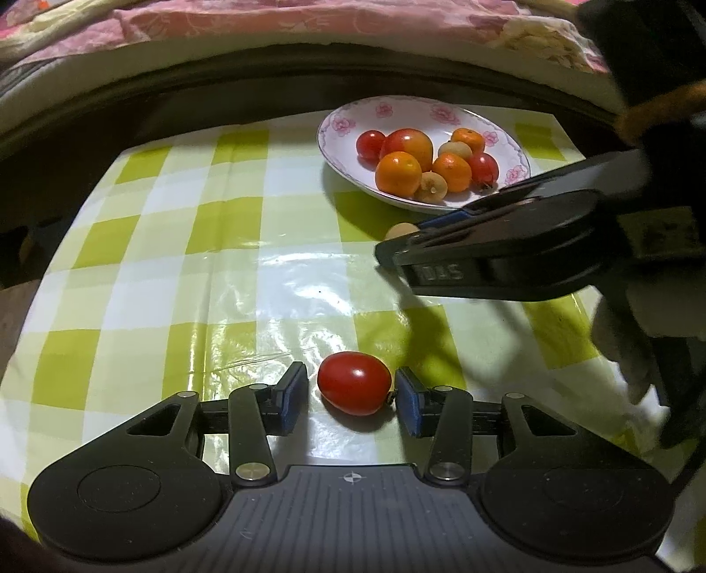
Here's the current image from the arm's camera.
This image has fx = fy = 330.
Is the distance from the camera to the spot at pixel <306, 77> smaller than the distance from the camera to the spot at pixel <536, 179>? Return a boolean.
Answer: False
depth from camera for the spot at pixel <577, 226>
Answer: 7.5 centimetres
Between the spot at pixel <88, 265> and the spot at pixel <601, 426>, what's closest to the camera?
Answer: The spot at pixel <601, 426>
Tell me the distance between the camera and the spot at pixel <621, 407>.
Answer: 15.4 centimetres
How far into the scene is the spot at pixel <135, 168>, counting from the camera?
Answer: 27.2 centimetres
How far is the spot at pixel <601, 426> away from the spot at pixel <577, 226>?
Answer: 15.4 centimetres
